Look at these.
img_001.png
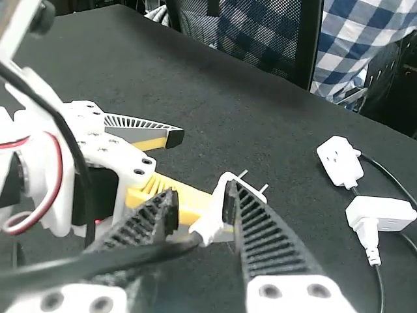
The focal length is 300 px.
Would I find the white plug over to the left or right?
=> Right.
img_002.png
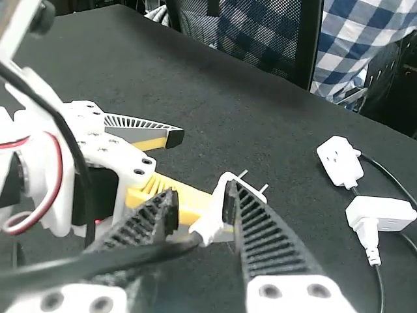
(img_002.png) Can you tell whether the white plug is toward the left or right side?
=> Right.
